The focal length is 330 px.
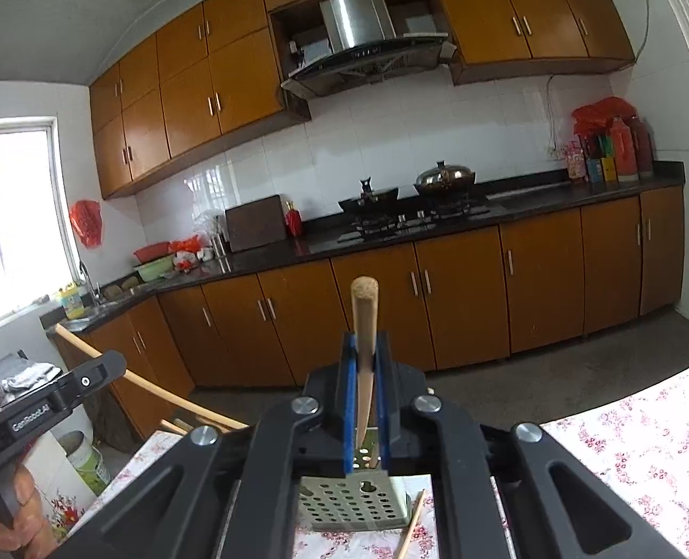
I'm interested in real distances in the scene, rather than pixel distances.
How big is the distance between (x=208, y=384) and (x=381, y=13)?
241.0 cm

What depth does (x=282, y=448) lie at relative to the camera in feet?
0.218

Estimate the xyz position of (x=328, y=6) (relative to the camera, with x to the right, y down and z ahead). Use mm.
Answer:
(-116, -1456, 1298)

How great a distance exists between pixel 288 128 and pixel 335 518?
6.599 ft

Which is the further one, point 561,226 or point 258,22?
point 258,22

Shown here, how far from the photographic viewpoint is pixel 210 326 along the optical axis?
1740 millimetres

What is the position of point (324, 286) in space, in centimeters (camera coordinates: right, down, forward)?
(-9.2, 3.2, 151.3)

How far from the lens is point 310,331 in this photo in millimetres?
1610

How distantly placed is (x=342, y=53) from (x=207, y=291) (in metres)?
1.383

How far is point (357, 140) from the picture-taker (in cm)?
181.3

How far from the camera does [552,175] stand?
5.254 feet

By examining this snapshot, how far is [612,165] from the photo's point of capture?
1.285 metres

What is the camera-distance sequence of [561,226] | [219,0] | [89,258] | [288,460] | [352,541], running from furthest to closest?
[89,258], [219,0], [561,226], [352,541], [288,460]

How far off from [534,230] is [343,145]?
1.186m

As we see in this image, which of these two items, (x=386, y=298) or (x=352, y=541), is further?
(x=386, y=298)

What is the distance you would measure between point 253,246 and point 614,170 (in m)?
2.267

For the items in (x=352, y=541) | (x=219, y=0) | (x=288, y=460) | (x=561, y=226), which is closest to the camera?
(x=288, y=460)

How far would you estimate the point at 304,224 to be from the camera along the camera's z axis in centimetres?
201.9

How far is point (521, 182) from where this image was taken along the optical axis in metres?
1.668

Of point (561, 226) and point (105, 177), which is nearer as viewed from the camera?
point (561, 226)

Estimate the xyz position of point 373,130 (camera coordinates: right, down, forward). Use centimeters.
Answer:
(16.3, -87.3, 177.6)

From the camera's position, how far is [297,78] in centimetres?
135.2

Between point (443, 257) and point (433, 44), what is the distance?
39.84 inches
